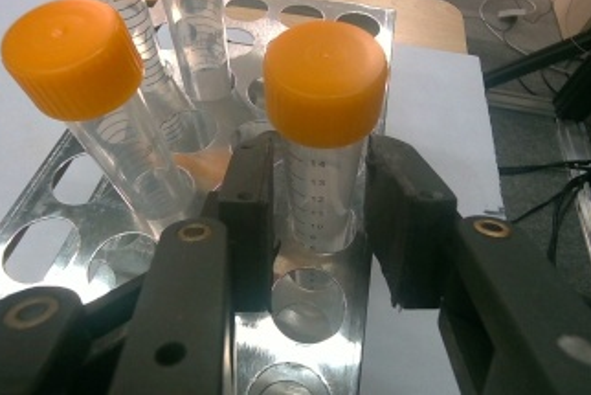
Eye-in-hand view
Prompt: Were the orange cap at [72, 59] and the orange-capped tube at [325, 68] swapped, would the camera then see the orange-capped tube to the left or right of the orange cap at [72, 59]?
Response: Left.

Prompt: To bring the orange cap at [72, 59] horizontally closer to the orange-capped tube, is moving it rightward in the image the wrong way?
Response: No.

